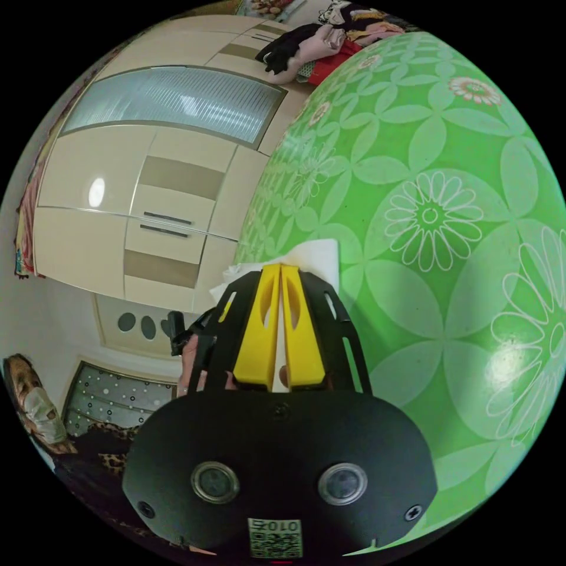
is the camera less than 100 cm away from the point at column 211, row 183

yes

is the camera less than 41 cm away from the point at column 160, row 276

no

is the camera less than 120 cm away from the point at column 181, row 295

yes

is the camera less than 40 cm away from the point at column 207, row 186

no

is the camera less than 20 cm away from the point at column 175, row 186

no

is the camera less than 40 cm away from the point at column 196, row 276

no

